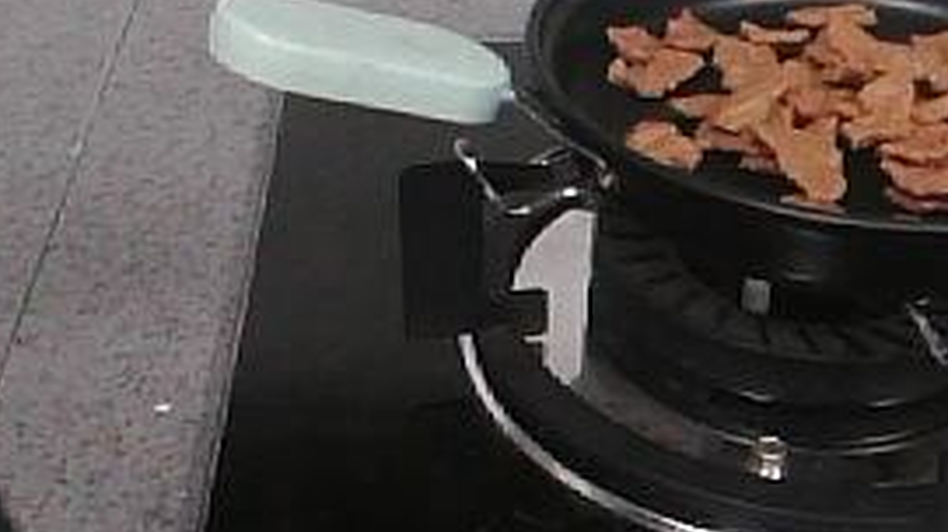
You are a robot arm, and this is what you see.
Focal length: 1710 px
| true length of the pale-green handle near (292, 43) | 6.3 centimeters |
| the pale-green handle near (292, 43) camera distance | 33.7 centimeters |
